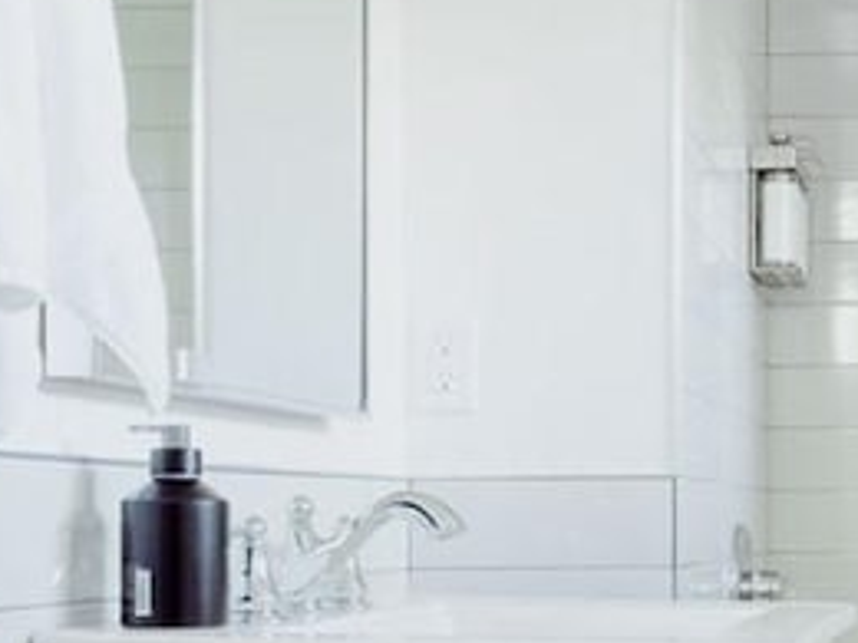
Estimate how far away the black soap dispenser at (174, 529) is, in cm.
184.3
